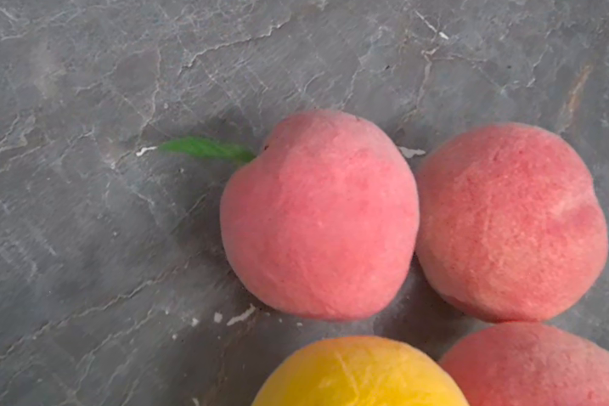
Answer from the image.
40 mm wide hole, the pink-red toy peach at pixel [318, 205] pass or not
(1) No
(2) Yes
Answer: 1
